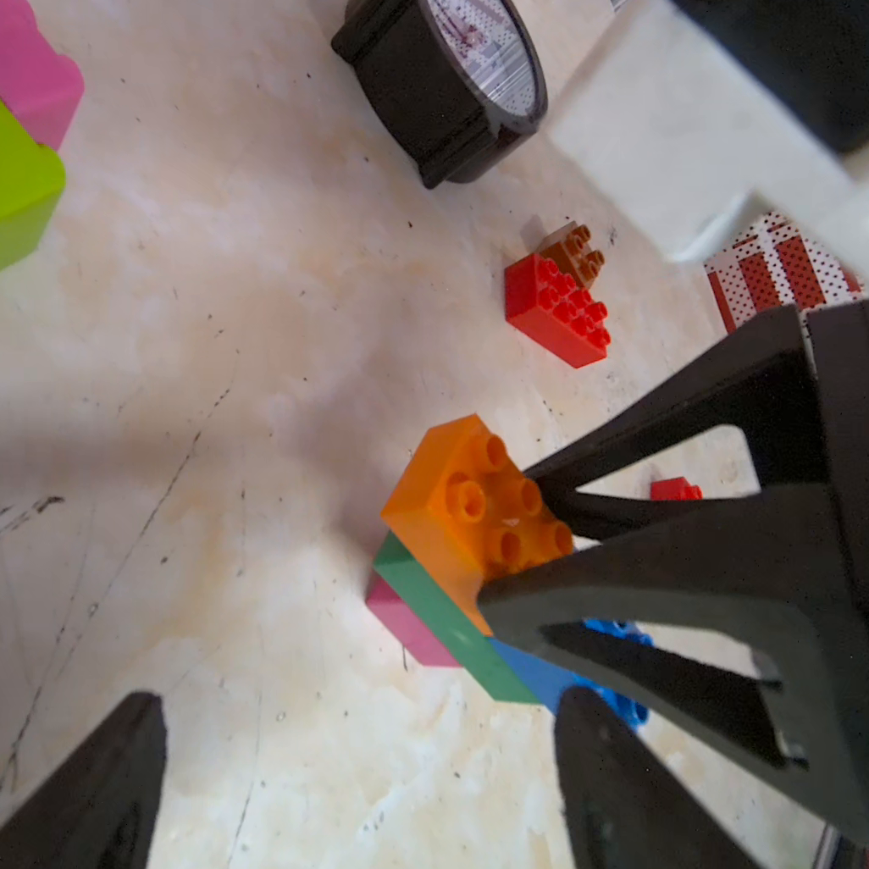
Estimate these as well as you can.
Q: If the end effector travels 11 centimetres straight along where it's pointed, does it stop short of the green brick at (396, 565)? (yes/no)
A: No
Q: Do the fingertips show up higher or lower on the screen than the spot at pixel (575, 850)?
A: Higher
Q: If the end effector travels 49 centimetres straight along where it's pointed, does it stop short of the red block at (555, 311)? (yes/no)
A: No
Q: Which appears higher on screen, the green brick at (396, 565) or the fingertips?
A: The green brick at (396, 565)
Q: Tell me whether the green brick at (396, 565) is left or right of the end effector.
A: Right
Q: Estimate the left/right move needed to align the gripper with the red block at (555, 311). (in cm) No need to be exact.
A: 10 centimetres right
